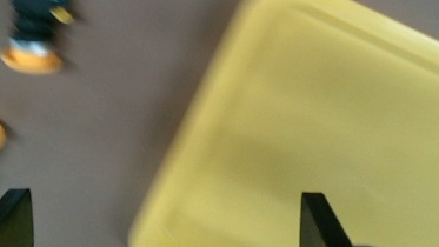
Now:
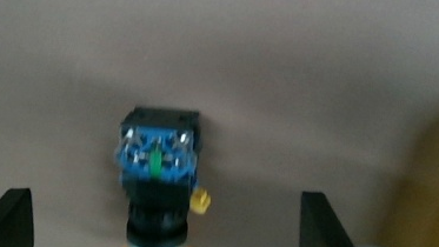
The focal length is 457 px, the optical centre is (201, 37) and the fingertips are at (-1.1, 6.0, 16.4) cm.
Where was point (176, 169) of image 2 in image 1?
out of view
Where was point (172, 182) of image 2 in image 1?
out of view
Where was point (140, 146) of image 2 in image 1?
out of view
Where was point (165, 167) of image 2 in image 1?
out of view
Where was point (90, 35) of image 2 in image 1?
out of view
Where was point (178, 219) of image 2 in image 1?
[47, 26]
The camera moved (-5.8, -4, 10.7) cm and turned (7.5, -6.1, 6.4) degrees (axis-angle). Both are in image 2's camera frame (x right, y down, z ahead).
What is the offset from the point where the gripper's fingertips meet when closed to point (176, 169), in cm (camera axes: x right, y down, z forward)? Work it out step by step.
Same point in image 1: out of view, so can't triangulate
Estimated depth ≈ 19.5 cm
Right of the camera = (x - centre x) · depth / focal length = (176 - 201) · 19.5 / 457 = -1.1 cm
Down from the camera = (y - centre y) · depth / focal length = (169 - 37) · 19.5 / 457 = 5.6 cm
Offset = (right, down, depth) - fingertips = (-1.1, 5.6, 19.5) - (-1.1, 6.0, 16.4) = (0.0, -0.4, 3.1) cm
Would the fingertips close on that exact spot? no
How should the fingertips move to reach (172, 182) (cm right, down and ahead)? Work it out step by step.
Same point in image 1: out of view, so can't triangulate
Estimated depth ≈ 19.7 cm
Right of the camera = (x - centre x) · depth / focal length = (172 - 201) · 19.7 / 457 = -1.3 cm
Down from the camera = (y - centre y) · depth / focal length = (182 - 37) · 19.7 / 457 = 6.3 cm
Offset = (right, down, depth) - fingertips = (-1.3, 6.3, 19.7) - (-1.1, 6.0, 16.4) = (-0.2, 0.3, 3.3) cm
Would the fingertips close on that exact spot? no
